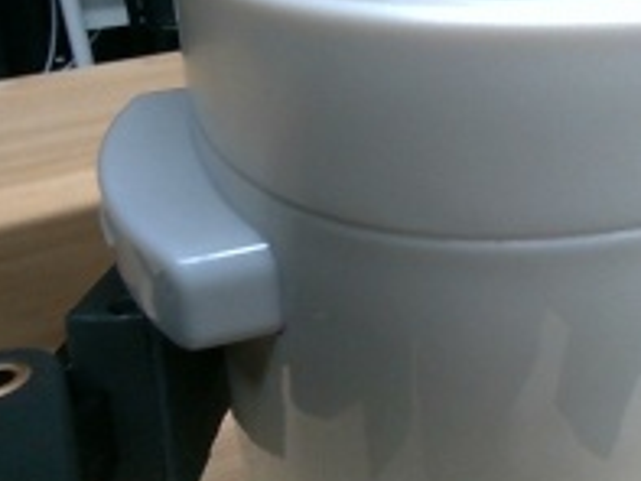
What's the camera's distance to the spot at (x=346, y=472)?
69mm
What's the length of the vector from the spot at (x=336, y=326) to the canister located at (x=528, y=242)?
18mm
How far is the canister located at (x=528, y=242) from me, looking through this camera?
51mm
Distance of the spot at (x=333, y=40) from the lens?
47mm
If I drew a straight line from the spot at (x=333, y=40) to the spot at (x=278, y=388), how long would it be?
36mm
